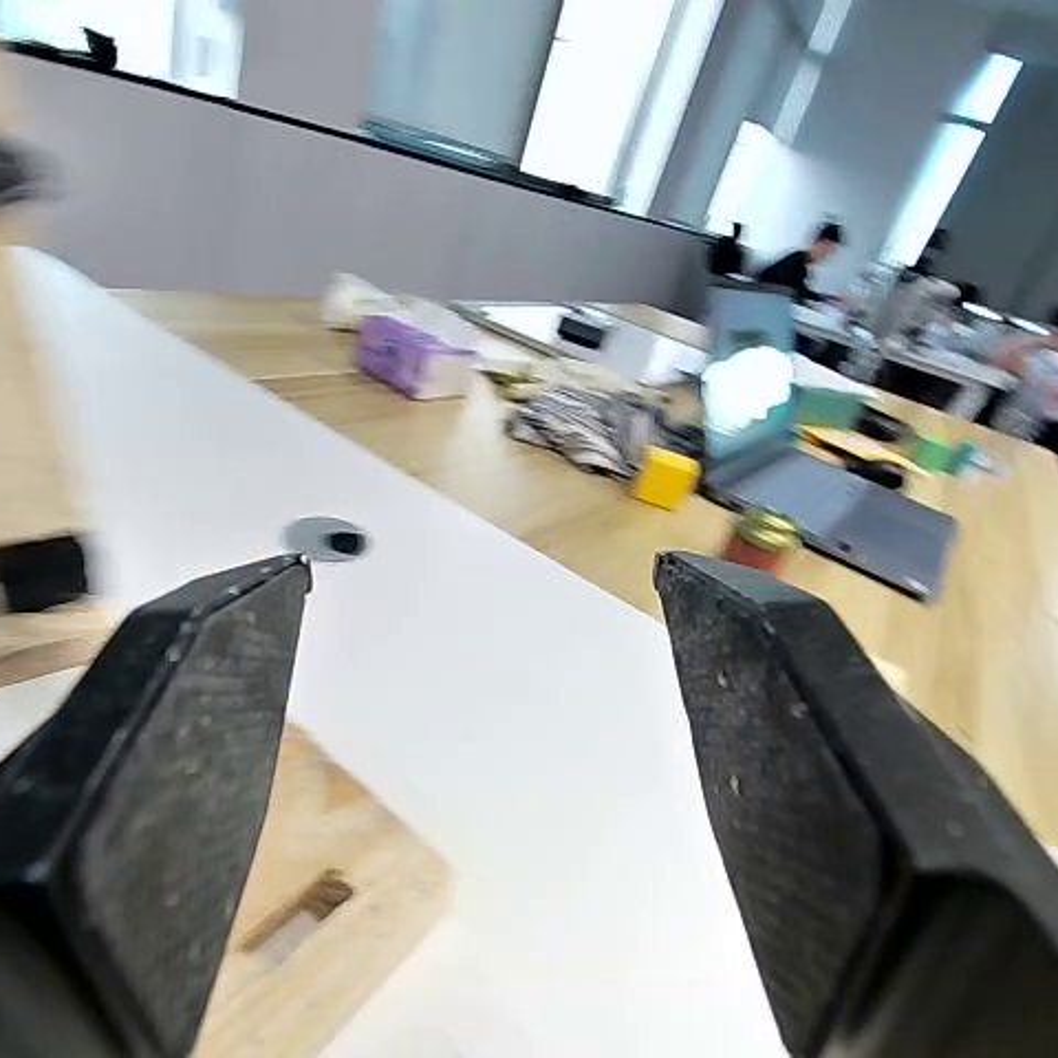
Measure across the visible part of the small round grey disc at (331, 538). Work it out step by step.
Real size ≈ 6.1 cm
Edges: (283, 538), (366, 538)
Apparent size = 366 - 283 = 83 px
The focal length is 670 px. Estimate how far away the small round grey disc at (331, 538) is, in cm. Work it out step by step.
Distance = focal length · real size / apparent size = 670 · 6.1 / 83 = 49.2 cm
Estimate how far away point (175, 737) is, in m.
0.063
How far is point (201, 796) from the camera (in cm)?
6.8
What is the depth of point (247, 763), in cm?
8.0
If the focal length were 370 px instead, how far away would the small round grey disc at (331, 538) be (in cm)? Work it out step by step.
Distance = focal length · real size / apparent size = 370 · 6.1 / 83 = 27.2 cm
